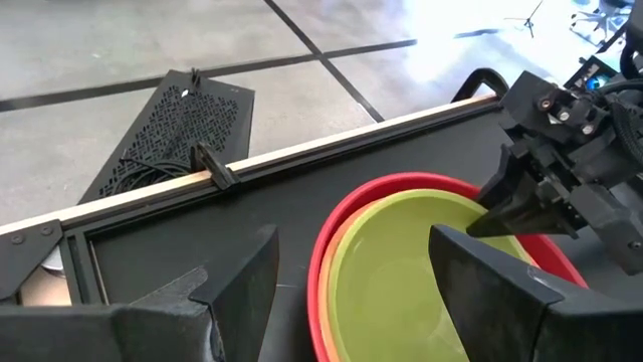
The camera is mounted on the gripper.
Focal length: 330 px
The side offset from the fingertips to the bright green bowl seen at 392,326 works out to 5 cm right.
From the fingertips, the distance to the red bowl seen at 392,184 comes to 21 cm.
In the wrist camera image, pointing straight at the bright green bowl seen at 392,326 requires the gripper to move down.
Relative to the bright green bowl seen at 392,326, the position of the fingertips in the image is higher.
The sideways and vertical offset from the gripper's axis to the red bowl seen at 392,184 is 5 cm right and 5 cm down.
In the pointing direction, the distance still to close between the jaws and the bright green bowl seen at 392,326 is 12 cm.
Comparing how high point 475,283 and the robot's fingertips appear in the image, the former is lower.
